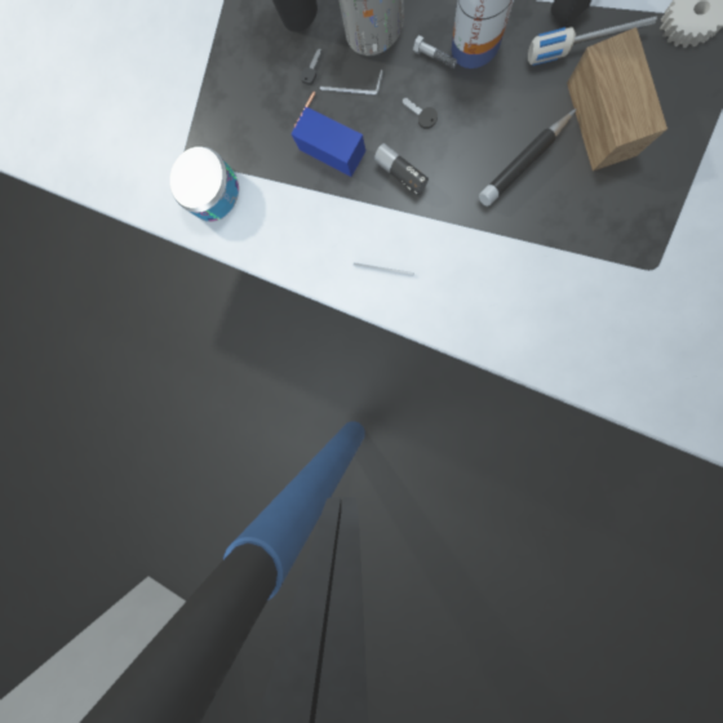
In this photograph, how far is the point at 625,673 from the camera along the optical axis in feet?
2.89

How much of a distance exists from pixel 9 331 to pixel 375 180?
6.633 feet

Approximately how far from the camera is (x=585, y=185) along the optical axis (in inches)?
11.99

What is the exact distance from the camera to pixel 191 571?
116.8cm

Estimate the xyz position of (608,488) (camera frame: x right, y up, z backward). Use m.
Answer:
(0.812, -0.418, -0.881)

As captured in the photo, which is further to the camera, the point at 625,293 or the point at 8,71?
the point at 8,71

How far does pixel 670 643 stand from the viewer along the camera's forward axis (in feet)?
2.81

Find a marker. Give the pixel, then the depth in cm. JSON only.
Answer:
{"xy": [523, 162], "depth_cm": 30.0}

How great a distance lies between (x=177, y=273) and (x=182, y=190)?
986 mm

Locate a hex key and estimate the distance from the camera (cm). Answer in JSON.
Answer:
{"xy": [355, 91], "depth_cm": 34.6}

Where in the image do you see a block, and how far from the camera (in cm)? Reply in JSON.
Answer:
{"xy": [329, 141], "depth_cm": 32.9}

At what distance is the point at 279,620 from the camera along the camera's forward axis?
43.22 inches

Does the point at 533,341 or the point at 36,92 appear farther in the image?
the point at 36,92

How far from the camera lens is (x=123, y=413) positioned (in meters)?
1.22

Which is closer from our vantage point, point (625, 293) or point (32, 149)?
point (625, 293)

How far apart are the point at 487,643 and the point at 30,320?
7.917ft

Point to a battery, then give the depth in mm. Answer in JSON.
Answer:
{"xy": [400, 169], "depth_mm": 321}

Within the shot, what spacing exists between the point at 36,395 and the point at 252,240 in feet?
5.70

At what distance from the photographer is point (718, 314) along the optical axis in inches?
11.21

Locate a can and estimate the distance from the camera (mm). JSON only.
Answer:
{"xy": [204, 183], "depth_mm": 351}

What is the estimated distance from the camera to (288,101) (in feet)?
1.20

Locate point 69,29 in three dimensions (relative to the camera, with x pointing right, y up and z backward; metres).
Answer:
(-0.468, 0.532, -0.429)
